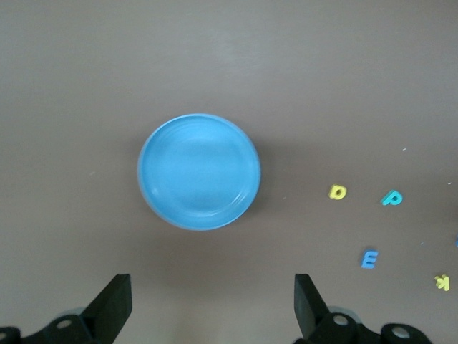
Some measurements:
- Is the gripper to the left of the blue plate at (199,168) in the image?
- Nope
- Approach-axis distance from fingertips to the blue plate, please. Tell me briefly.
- Close to 31.0 cm.
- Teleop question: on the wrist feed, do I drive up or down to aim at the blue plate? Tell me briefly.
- Up from the camera's view.
